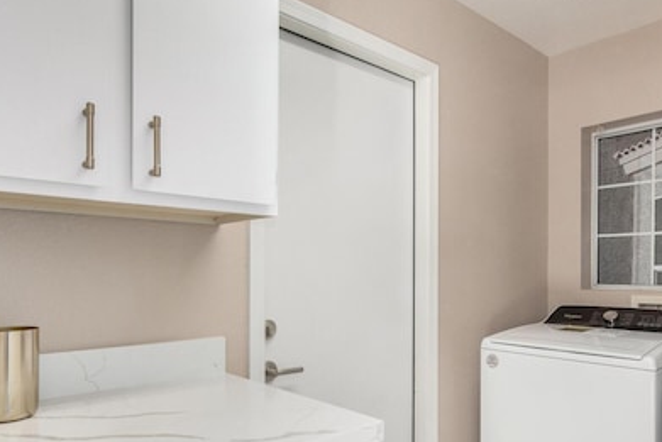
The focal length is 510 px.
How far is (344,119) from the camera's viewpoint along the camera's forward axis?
200 cm

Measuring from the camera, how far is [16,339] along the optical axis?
1060 millimetres

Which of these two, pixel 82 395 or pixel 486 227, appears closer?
pixel 82 395

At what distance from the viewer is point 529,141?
271cm

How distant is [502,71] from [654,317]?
137 centimetres

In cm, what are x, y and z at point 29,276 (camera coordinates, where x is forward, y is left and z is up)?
(124, 71, -14)

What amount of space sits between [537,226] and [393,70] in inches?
48.3

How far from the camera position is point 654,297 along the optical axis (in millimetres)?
2365

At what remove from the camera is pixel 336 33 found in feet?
6.15

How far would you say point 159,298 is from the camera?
1423 millimetres

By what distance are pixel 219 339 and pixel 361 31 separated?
124cm

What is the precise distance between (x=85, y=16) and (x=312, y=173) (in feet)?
3.07

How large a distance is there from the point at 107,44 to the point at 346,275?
114 centimetres

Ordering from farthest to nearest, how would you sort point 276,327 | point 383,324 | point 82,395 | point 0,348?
1. point 383,324
2. point 276,327
3. point 82,395
4. point 0,348

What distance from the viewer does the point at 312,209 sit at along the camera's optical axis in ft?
6.12

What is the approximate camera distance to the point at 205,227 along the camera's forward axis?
5.04 feet

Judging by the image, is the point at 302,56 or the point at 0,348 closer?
the point at 0,348

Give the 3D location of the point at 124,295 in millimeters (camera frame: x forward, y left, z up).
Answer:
(1365, 544, -203)

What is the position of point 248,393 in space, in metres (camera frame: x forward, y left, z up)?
(1.26, 0.21, -0.44)

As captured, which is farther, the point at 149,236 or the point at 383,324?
the point at 383,324

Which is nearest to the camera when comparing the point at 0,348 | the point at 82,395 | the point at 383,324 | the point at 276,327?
the point at 0,348

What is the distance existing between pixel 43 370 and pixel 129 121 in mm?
626

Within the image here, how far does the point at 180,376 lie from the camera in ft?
4.66
